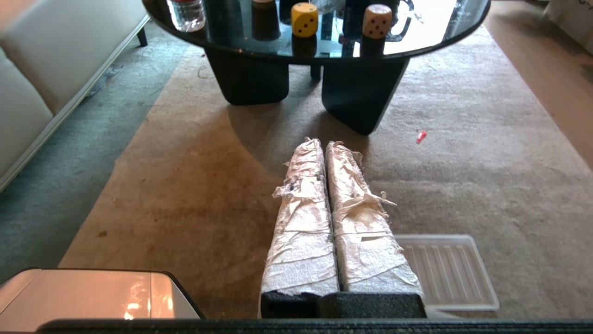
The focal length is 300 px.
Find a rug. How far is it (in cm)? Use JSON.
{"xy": [493, 181], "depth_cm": 90.2}
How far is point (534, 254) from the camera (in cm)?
75.1
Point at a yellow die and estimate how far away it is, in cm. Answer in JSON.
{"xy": [307, 22], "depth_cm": 57.9}
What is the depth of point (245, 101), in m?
1.133
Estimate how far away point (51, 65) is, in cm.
81.3
